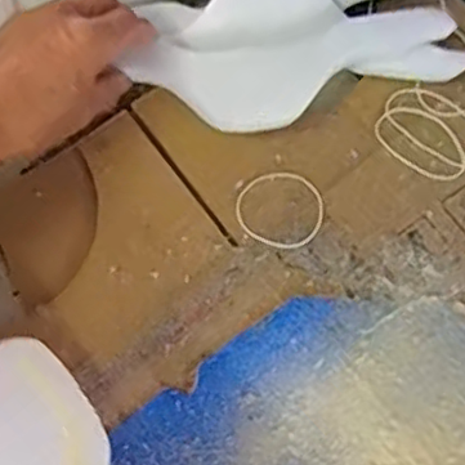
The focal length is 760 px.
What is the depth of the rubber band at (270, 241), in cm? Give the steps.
Endpoints: (234, 210), (325, 210)
Actual size ≈ 6.1 cm
Apparent size = 325 - 234 = 91 px
Distance from the camera = focal length · actual size / apparent size = 760 · 6.1 / 91 = 50.9 cm
